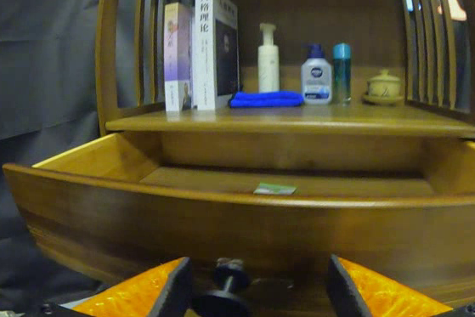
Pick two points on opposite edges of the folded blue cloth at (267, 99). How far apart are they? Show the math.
Actual span ≈ 13.8 cm
Endpoints: (230, 100), (304, 99)
Span in the image = √((304 − 230)² + (100 − 99)²) = 74 px
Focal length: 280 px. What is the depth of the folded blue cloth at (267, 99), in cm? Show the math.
Distance from the camera = focal length × actual span ÷ span in the image = 280 × 13.8 ÷ 74 = 52.2 cm
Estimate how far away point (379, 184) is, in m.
0.398
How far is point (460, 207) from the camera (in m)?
0.124
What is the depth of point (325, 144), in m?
0.458
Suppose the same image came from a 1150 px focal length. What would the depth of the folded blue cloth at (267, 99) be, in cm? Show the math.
Distance from the camera = focal length × actual span ÷ span in the image = 1150 × 13.8 ÷ 74 = 214.5 cm
